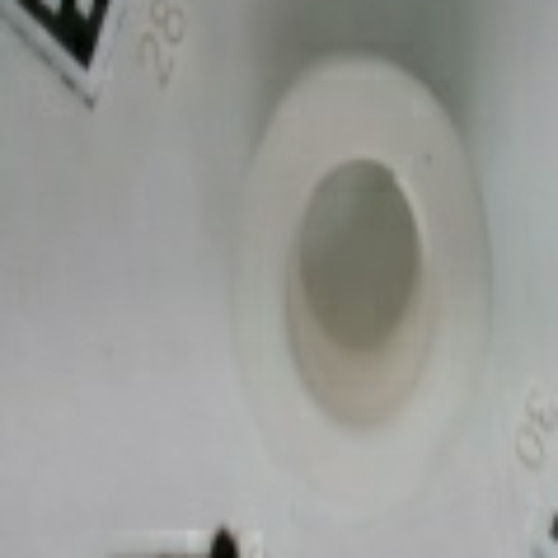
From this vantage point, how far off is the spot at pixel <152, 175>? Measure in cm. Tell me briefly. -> Roughly 15.4 centimetres from the viewpoint.
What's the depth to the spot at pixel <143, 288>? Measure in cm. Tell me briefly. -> It's about 15.6 centimetres away.
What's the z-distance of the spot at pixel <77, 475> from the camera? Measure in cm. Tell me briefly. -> It's 16.2 centimetres away.
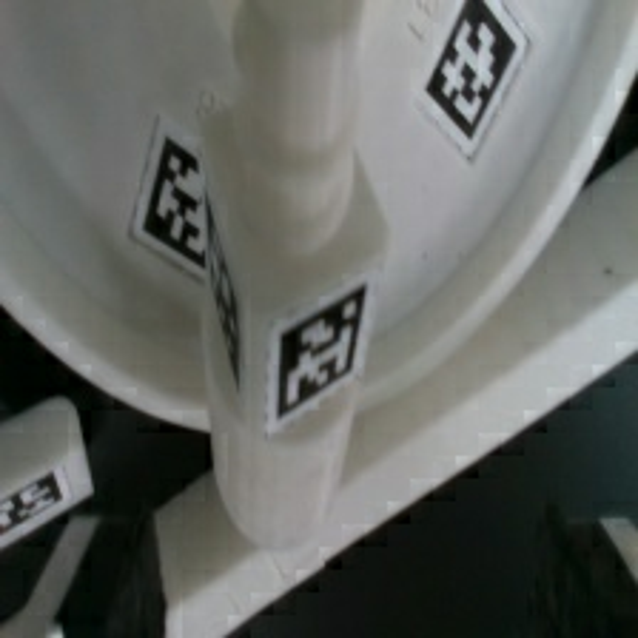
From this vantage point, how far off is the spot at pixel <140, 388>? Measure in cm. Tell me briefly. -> Roughly 14.2 centimetres from the viewpoint.
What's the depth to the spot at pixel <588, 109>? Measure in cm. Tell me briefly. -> It's about 13.4 centimetres away.
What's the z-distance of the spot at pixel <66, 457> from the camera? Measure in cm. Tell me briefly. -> It's 14.5 centimetres away.
